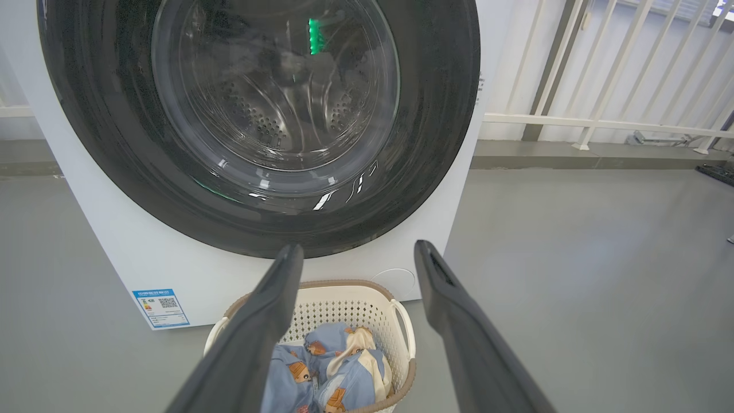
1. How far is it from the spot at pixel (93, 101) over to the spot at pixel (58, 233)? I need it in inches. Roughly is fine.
That's roughly 31in.
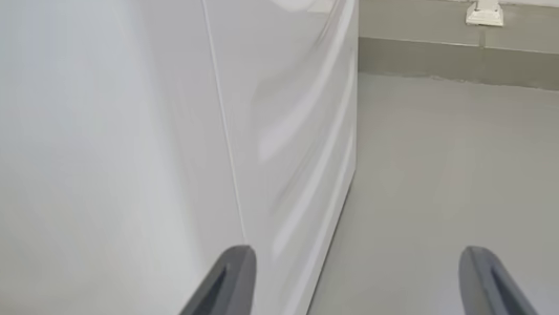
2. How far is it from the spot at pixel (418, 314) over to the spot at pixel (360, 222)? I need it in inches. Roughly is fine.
That's roughly 6in.
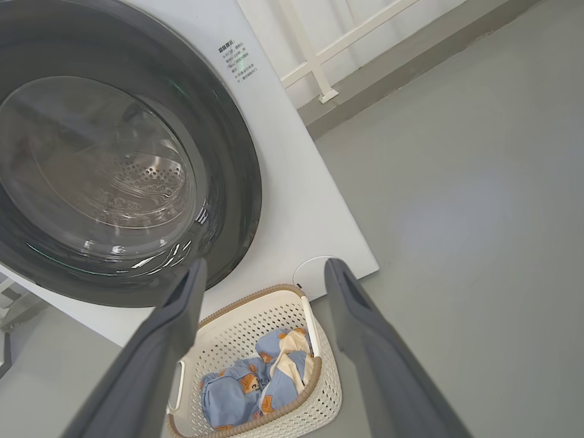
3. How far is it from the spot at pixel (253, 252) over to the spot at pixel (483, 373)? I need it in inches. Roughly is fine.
That's roughly 15in.
